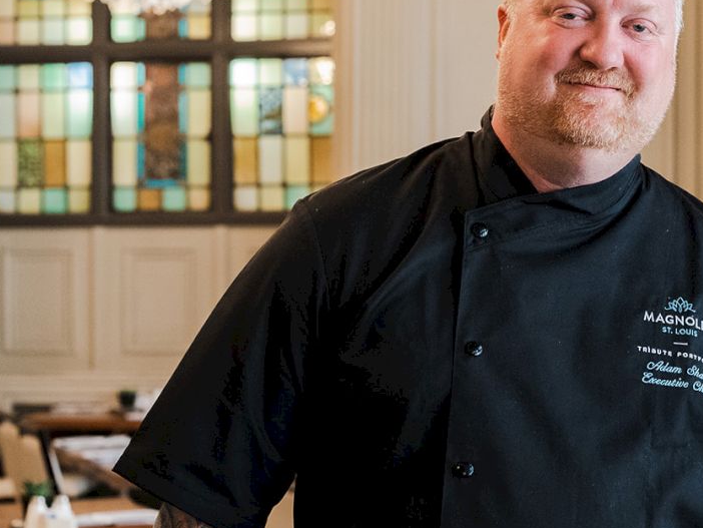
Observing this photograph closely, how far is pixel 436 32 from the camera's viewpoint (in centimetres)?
784

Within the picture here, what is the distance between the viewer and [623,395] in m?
1.55

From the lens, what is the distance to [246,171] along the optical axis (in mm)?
8586

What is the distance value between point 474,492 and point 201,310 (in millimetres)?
7171

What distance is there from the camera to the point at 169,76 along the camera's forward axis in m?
8.70

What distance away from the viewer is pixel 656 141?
7.66 meters

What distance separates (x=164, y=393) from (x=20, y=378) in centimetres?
734

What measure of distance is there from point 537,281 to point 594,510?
0.83 ft

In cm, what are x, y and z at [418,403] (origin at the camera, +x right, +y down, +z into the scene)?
(7, 15, 151)

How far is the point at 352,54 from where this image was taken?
25.8ft

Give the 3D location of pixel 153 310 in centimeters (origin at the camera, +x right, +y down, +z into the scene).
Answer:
(-117, 27, 861)

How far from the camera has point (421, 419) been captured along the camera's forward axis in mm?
1510

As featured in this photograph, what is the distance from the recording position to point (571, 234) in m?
1.59

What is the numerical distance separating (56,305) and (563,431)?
7471mm

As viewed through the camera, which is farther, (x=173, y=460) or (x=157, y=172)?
(x=157, y=172)

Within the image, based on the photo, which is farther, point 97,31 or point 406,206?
point 97,31

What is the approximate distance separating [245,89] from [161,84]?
52 centimetres

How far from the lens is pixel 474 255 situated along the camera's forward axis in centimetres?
156

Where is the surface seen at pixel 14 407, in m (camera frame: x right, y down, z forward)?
(-1.96, 0.83, 8.51)

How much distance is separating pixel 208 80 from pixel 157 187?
710mm

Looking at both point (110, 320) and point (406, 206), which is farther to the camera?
point (110, 320)
